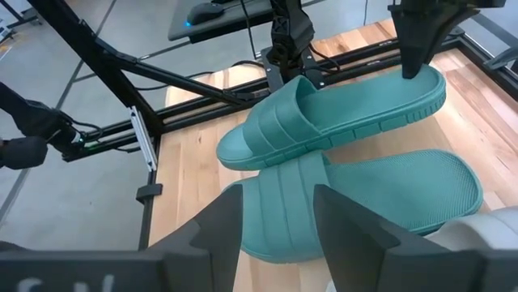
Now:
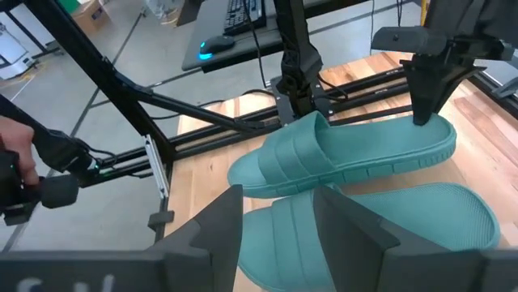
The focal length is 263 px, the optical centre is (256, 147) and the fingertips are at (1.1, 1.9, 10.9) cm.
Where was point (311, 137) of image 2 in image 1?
[292, 101]
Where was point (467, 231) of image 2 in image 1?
[452, 197]
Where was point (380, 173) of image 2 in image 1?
[367, 133]
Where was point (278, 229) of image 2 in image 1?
[265, 196]
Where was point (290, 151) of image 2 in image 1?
[274, 119]
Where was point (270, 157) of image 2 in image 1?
[255, 127]
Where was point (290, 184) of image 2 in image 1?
[277, 153]
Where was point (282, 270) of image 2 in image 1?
[269, 236]
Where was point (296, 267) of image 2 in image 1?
[283, 233]
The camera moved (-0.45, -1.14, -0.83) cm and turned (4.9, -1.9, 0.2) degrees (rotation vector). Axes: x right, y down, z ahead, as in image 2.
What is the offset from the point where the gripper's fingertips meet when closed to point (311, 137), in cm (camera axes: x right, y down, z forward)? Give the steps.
Match in image 1: (292, 101)
Lens distortion: small, but the parallax is too slight for a reliable depth
Depth by eye: about 31.8 cm
Right of the camera = (x - centre x) * depth / focal length = (311 - 256) * 31.8 / 263 = 6.7 cm
Down from the camera = (y - centre y) * depth / focal length = (137 - 147) * 31.8 / 263 = -1.2 cm
From the fingertips = (right, down, depth) - fingertips = (6.7, -1.2, 31.8) - (1.1, 1.9, 10.9) = (5.6, -3.1, 20.9) cm
If I closed now, would that point be between the fingertips? no
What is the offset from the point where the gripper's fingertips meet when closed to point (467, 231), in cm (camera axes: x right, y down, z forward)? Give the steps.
Match in image 1: (452, 197)
Lens distortion: small
Corrected for the turn = (452, 197) rotated by (-4.9, 1.9, -0.2) degrees = (470, 222)
Parallax in y = 222 - 231 = -9 px, too small to triangulate
Depth by eye: about 24.2 cm
Right of the camera: about 19.7 cm
Down from the camera: about 7.8 cm
From the fingertips = (right, down, depth) - fingertips = (19.7, 7.8, 24.2) - (1.1, 1.9, 10.9) = (18.6, 5.9, 13.3) cm
If I closed now, would that point be between the fingertips? no
